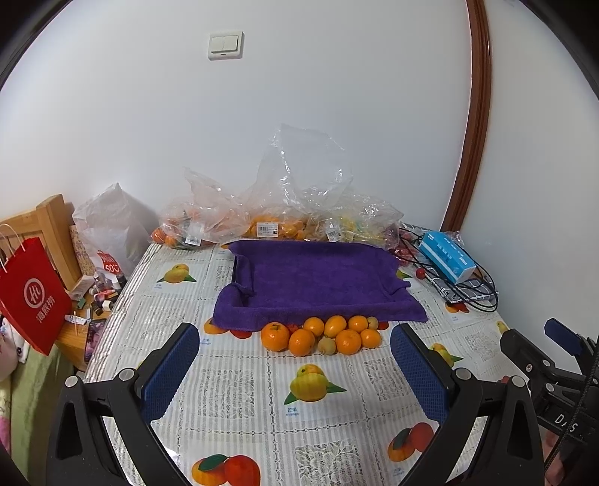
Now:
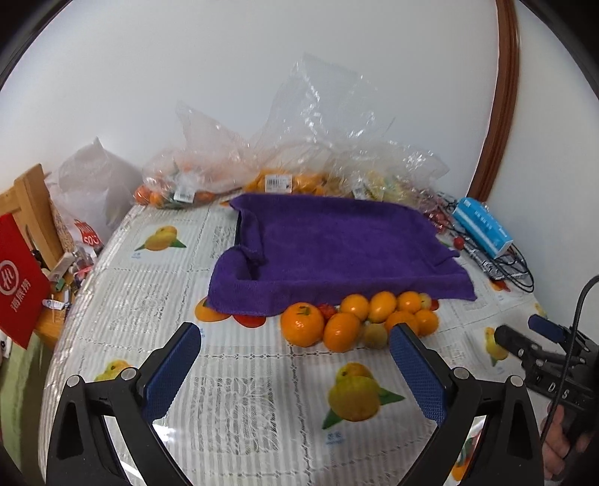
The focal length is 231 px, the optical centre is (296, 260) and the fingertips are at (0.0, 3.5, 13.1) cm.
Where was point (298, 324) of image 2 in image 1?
[271, 336]
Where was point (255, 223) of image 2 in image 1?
[247, 265]
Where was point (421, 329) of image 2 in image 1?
[365, 343]
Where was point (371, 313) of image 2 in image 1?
[326, 331]
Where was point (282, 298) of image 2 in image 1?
[262, 319]
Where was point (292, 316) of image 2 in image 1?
[267, 331]
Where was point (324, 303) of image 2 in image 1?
[292, 323]
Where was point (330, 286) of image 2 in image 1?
[297, 312]
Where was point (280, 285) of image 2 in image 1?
[260, 310]
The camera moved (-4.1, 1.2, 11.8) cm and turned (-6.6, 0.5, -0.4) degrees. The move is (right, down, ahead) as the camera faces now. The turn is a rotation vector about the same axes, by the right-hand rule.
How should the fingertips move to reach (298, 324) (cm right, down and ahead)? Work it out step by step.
In image 1: (271, 336)
Lens distortion: small
Corrected for the turn = (271, 336) rotated by (6.6, -0.5, 0.4) degrees = (269, 307)
Parallax in x = 269 − 298 = -29 px
Pixels from centre = 269 − 296 = -27 px
Depth = (focal length × move right − pixels from centre × move ahead) / parallax = (231 × (-4.1) − (-27) × 11.8) / (-29) = (-947.1 − (-318.6)) / (-29) = -628.5 / (-29) = 21.7 cm
Right of the camera ≈ 0.2 cm
Down from the camera ≈ 6.2 cm
From the fingertips = (right, down, depth) − fingertips = (0.2, 6.2, 21.7) − (0.0, 3.5, 13.1) = (0.2, 2.7, 8.6) cm
Would the fingertips close on that exact spot? no
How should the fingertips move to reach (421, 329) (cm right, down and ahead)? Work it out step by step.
In image 1: (365, 343)
Lens distortion: too large to triangulate
Estimated depth ≈ 23.3 cm
Right of the camera ≈ 14.7 cm
Down from the camera ≈ 8.1 cm
From the fingertips = (right, down, depth) − fingertips = (14.7, 8.1, 23.3) − (0.0, 3.5, 13.1) = (14.7, 4.6, 10.2) cm
Would the fingertips close on that exact spot? no
